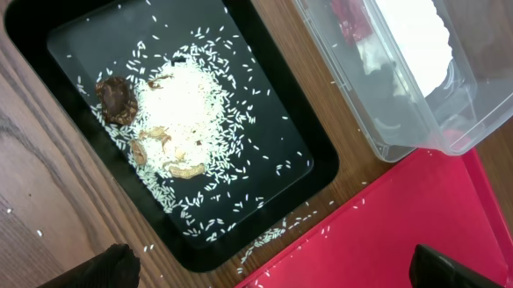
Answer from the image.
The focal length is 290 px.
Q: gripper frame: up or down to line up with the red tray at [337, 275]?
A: down
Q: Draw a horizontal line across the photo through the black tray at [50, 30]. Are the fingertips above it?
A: no
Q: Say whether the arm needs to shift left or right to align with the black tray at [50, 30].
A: left
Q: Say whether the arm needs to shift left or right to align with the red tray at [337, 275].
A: right
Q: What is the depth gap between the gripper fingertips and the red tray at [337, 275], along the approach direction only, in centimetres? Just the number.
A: 17.9
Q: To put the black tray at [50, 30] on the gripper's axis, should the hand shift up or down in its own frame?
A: up
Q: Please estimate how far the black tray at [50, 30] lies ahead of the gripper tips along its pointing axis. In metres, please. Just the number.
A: 0.204
